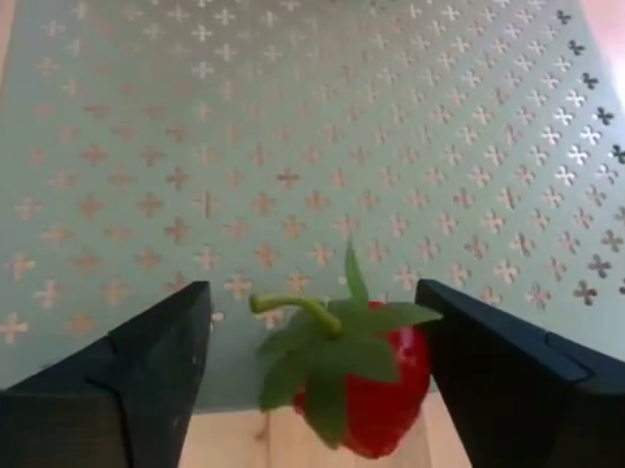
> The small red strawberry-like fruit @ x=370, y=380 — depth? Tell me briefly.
From the viewpoint of this photo, the small red strawberry-like fruit @ x=370, y=380 is 8.5 centimetres away.
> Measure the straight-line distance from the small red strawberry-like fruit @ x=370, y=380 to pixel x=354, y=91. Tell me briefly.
The small red strawberry-like fruit @ x=370, y=380 and pixel x=354, y=91 sit about 9.8 centimetres from each other.
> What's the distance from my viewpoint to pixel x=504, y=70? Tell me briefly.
In camera coordinates, pixel x=504, y=70 has a depth of 15.8 centimetres.
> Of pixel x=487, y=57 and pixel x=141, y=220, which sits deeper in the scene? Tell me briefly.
Comparing how far pixel x=487, y=57 and pixel x=141, y=220 are from the camera, the farther is pixel x=487, y=57.
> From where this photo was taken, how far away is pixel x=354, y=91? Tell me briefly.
The estimated depth of pixel x=354, y=91 from the camera is 14.4 centimetres.
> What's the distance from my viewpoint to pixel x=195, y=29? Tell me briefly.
The distance between the lens and pixel x=195, y=29 is 14.5 centimetres.
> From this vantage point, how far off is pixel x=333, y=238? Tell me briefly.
In this image, the depth of pixel x=333, y=238 is roughly 12.4 centimetres.
